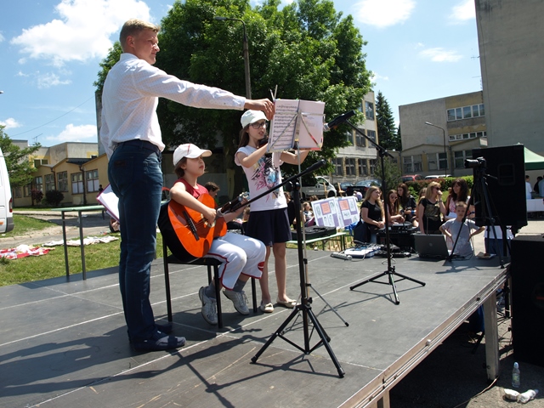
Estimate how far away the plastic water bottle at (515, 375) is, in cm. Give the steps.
Opposite edges: (515, 361), (515, 388)
Real size: about 22.2 cm
Size in pixels = 388 - 361 = 27 px
Focal length: about 430 px
Depth = focal length * real size / size in pixels = 430 * 22.2 / 27 = 353.6 cm
